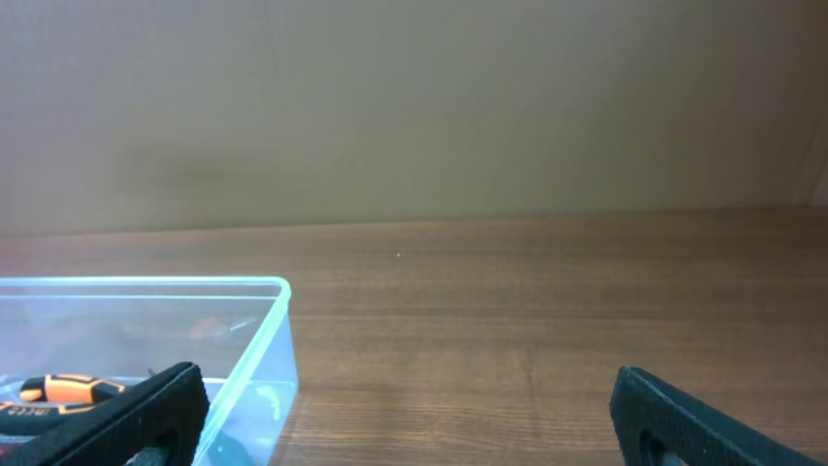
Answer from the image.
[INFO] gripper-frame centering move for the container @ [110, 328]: Left by 250 mm, then down by 145 mm.
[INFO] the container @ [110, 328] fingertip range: 356 mm.
